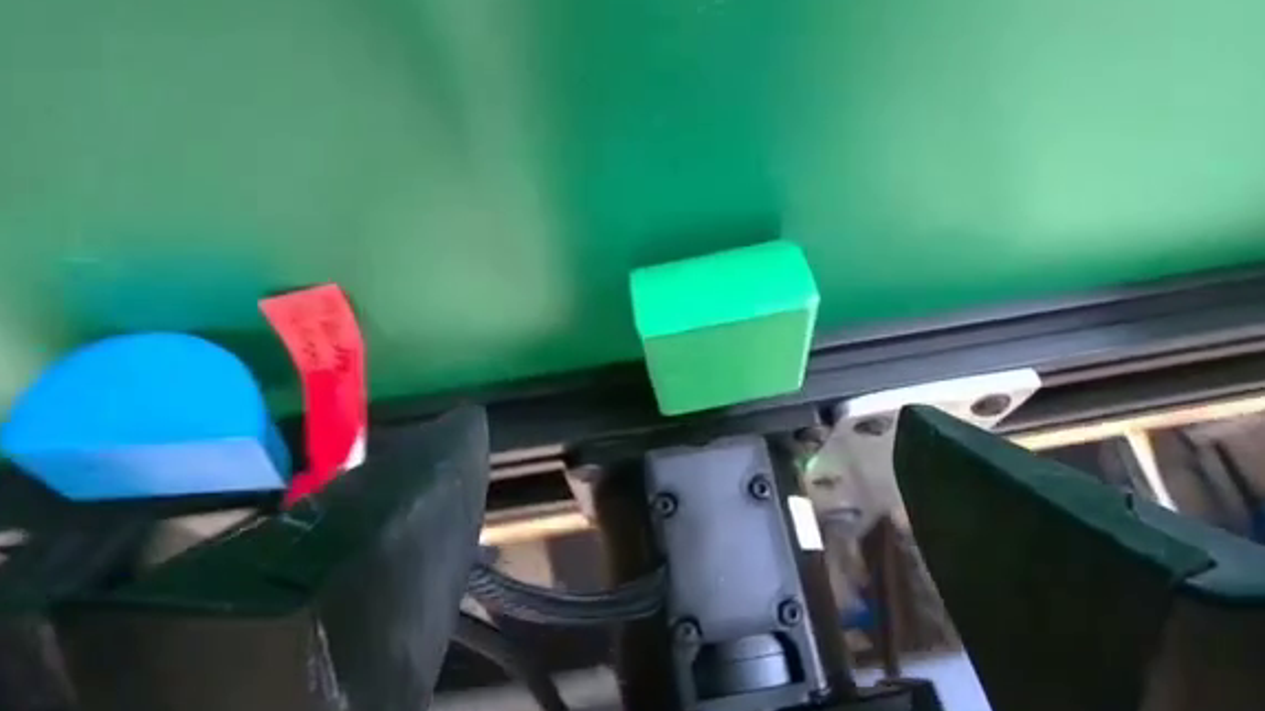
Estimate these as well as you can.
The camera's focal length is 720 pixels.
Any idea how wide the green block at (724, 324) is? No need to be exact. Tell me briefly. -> roughly 4 cm
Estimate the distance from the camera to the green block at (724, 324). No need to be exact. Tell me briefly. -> 14 cm.
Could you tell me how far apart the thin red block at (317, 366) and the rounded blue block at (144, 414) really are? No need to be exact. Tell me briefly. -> Roughly 3 cm in a straight line.
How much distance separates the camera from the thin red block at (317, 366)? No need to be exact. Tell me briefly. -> It's roughly 14 cm from the lens.
